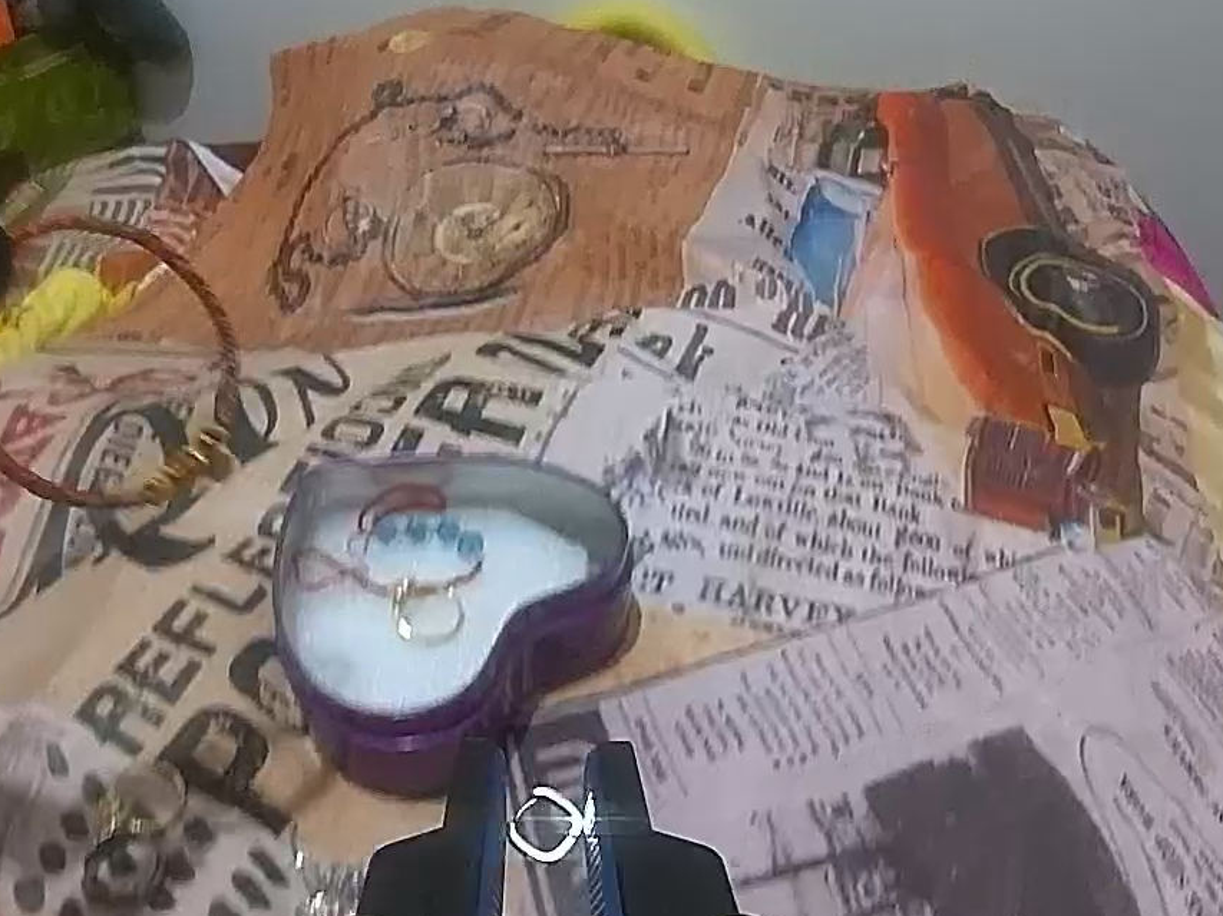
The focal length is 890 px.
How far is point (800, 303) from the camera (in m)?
0.46
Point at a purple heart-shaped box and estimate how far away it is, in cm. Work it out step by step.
Location: (568, 631)
Edges: (276, 630), (634, 619)
Span in pixels = sqrt((634 - 276)^2 + (630 - 619)^2) = 358 px
Actual span ≈ 9.7 cm
Depth = focal length * actual span / span in pixels = 890 * 9.7 / 358 = 24.1 cm
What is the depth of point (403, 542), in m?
0.26
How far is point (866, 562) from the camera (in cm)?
26.8
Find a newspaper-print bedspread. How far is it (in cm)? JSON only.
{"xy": [1070, 528], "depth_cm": 27.4}
